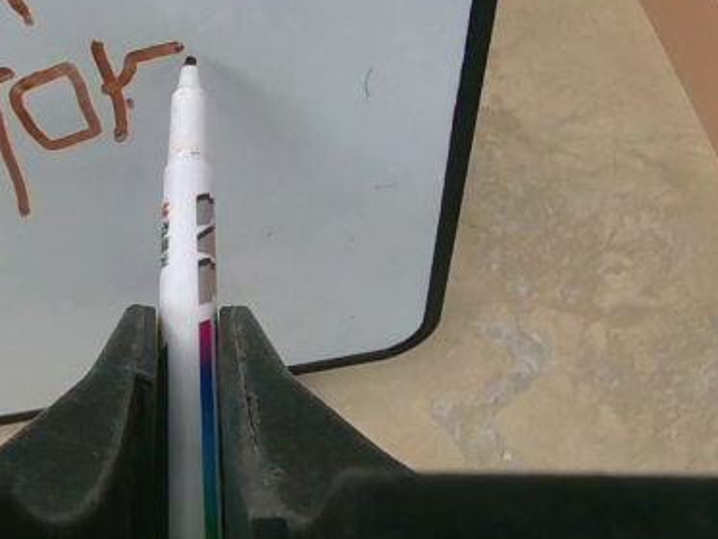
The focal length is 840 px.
(1) Tell me: the point at (661, 135) or the point at (445, 174), which is nearer the camera? Answer in a sentence.
Solution: Of the point at (661, 135) and the point at (445, 174), nearest the camera position is the point at (445, 174).
(2) What's the z-distance of the point at (686, 108) from the camera? Answer in a sentence.
Solution: From where the picture was taken, the point at (686, 108) is about 14.6 inches away.
(3) How far is the point at (574, 256) from where the picture was taken? Answer in a sentence.
Solution: The point at (574, 256) sits 14.0 inches from the camera.
(4) Estimate depth: the point at (580, 343). Answer in a sentence.
Solution: From where the picture was taken, the point at (580, 343) is about 13.9 inches away.
(5) the depth at the point at (389, 226)? Answer in a sentence.
Solution: From the lens, the point at (389, 226) is about 9.9 inches away.
(6) Estimate the camera's range to the point at (601, 212). Answer in a sentence.
Solution: Relative to the camera, the point at (601, 212) sits at a depth of 14.2 inches.
(7) Tell me the distance between the point at (574, 256) and the point at (389, 226). Answer in a sentence.
Solution: A string stretched from the point at (574, 256) to the point at (389, 226) would measure 5.1 inches.
